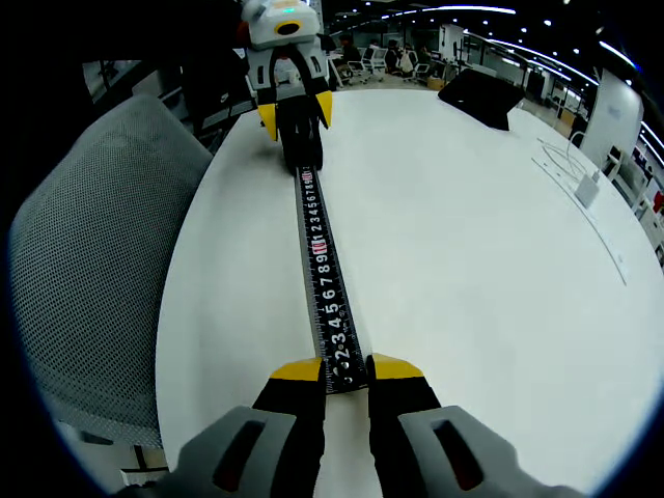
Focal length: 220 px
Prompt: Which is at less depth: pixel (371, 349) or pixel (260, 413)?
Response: pixel (260, 413)

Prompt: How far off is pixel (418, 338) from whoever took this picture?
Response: 0.132 m

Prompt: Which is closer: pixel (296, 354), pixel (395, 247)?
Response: pixel (296, 354)

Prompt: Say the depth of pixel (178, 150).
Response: 0.257 m

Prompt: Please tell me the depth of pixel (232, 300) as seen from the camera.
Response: 0.158 m

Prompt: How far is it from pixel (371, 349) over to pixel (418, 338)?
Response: 0.032 m

